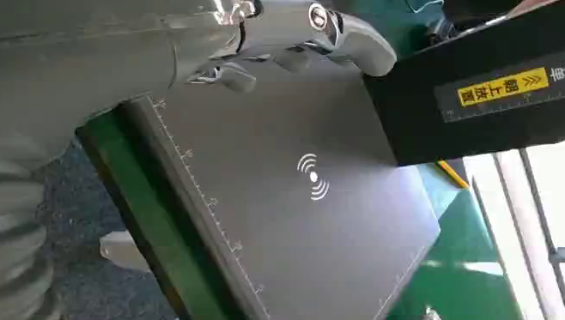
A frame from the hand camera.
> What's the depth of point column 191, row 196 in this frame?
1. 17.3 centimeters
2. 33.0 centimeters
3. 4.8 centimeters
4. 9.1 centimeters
2. 33.0 centimeters
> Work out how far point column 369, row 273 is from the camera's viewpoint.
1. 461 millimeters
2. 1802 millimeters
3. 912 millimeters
1. 461 millimeters
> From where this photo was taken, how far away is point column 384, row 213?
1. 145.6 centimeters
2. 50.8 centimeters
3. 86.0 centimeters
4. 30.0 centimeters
2. 50.8 centimeters
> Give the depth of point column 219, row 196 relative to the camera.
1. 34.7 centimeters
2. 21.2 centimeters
1. 34.7 centimeters
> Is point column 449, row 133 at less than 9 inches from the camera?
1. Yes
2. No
2. No
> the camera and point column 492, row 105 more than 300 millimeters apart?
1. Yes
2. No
1. Yes
